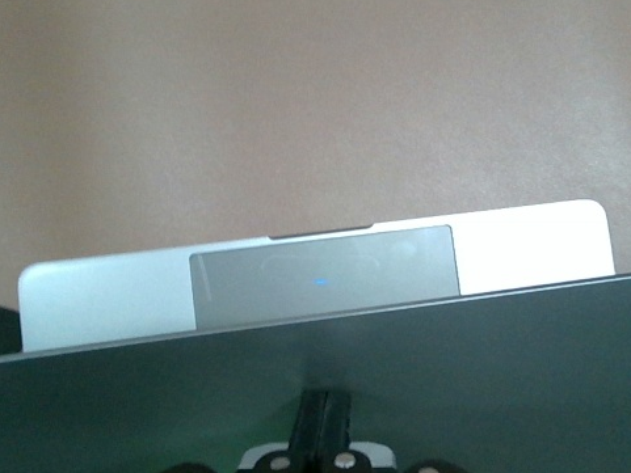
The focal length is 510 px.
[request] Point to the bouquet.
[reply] bouquet not visible
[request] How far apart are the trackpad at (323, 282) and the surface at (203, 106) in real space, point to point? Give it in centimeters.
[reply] roughly 11.3 centimetres
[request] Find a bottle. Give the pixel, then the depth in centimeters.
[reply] no bottle visible
